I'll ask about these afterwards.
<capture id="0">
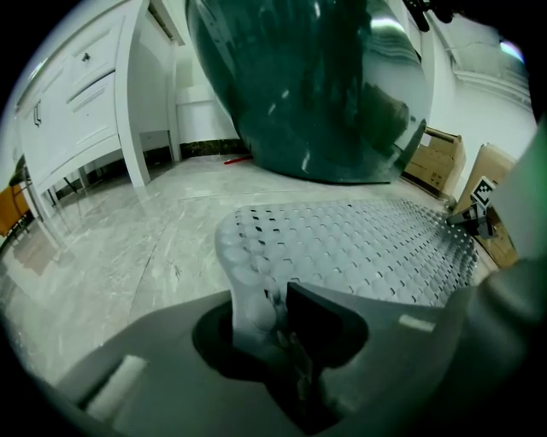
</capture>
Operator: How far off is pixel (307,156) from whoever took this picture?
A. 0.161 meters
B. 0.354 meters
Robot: B
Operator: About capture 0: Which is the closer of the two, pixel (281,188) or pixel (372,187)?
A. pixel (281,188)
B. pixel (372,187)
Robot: A
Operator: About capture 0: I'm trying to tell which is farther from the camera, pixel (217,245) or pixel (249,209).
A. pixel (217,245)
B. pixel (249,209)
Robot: B
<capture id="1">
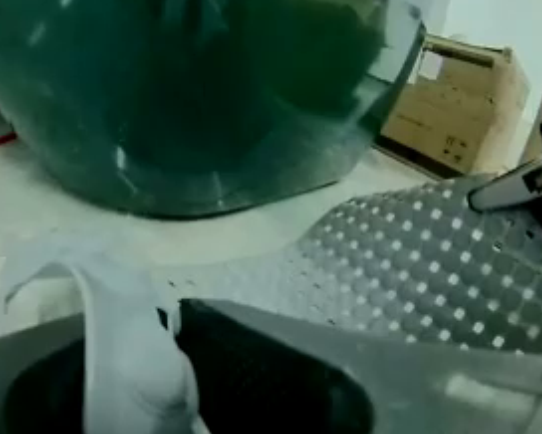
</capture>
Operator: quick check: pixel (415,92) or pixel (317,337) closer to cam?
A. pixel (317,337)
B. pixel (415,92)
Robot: A
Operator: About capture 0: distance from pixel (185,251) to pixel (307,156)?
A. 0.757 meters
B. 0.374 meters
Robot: B
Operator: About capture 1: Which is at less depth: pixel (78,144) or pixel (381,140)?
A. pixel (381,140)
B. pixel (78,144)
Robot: B
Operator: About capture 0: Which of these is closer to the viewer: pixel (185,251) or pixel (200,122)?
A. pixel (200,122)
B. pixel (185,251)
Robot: B
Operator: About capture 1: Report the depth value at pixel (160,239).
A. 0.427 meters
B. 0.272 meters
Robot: A
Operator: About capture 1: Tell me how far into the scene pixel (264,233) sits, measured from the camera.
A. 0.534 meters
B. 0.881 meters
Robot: A
